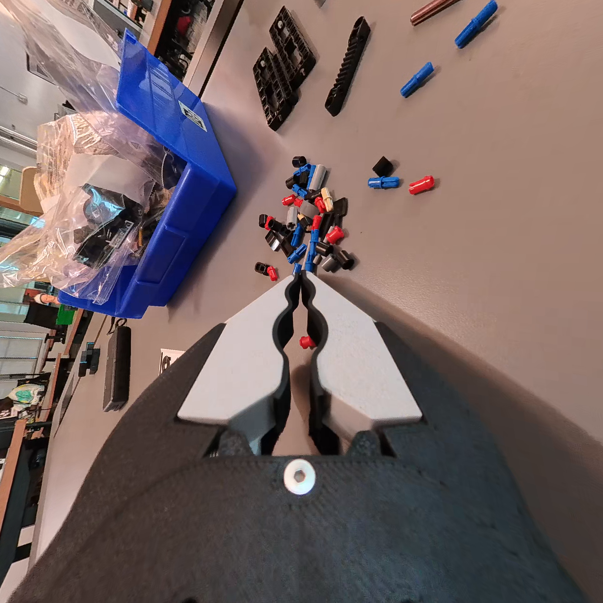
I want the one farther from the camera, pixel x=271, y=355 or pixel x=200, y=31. Pixel x=200, y=31
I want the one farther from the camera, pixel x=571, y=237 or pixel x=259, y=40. Pixel x=259, y=40
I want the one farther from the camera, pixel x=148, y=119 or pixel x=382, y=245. Pixel x=148, y=119
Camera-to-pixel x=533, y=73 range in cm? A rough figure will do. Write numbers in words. Ten centimetres
